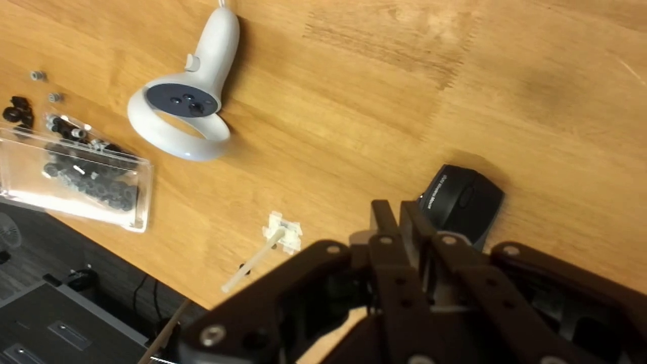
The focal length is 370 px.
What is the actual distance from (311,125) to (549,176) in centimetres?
20.9

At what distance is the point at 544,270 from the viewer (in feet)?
0.357

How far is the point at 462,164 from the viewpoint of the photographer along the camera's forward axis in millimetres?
318

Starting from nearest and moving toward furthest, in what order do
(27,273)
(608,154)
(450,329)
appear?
(450,329)
(608,154)
(27,273)

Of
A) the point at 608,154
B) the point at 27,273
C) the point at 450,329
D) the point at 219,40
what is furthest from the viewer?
the point at 27,273

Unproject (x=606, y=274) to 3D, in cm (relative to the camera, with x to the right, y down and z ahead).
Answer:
(23.0, 7.4, 30.3)

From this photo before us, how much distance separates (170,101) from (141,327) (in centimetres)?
193.4

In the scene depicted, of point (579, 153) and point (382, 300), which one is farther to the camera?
point (579, 153)

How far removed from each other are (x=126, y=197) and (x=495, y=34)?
451mm

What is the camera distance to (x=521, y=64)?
27.7 centimetres

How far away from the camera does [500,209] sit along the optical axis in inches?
12.50

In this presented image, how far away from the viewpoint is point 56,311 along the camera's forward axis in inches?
67.84

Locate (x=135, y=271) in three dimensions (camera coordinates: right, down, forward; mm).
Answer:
(-973, 454, 1914)

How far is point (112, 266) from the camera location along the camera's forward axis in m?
1.995

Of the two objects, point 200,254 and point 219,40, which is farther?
point 200,254

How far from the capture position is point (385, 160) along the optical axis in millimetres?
343

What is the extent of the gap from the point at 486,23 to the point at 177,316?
1.897 m

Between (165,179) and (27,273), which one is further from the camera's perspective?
(27,273)

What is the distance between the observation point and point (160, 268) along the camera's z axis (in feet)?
1.717

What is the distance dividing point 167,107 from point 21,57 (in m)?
0.285

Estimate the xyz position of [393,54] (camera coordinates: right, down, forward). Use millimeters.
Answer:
(57, -108, 309)

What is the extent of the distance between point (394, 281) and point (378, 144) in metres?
0.253

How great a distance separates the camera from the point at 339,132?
35.2 centimetres
